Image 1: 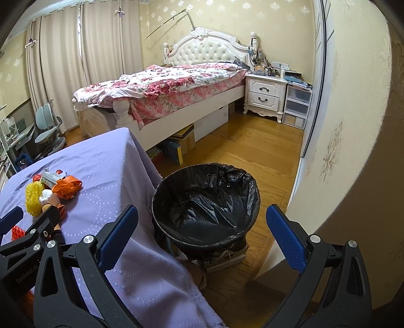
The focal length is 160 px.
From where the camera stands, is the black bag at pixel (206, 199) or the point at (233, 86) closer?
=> the black bag at pixel (206, 199)
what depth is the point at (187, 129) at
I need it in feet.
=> roughly 3.9 feet
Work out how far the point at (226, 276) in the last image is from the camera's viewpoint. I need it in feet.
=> roughly 1.8 feet
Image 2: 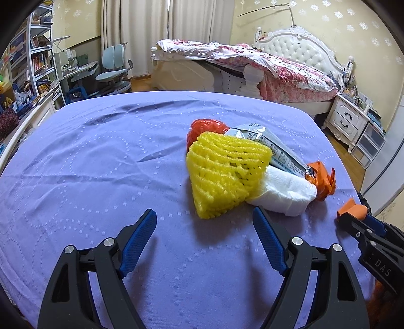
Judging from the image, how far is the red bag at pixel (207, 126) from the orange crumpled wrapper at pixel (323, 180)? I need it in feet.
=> roughly 0.4 feet
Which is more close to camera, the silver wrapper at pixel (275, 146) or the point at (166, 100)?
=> the silver wrapper at pixel (275, 146)
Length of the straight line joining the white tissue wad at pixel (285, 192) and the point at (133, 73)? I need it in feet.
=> roughly 9.7 feet
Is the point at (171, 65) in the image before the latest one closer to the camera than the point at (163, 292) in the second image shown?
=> no
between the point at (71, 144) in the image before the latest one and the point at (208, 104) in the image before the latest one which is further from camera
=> the point at (71, 144) in the image before the latest one
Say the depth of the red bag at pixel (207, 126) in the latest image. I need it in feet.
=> roughly 0.5 feet
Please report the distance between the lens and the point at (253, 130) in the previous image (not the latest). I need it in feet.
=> roughly 5.3 feet
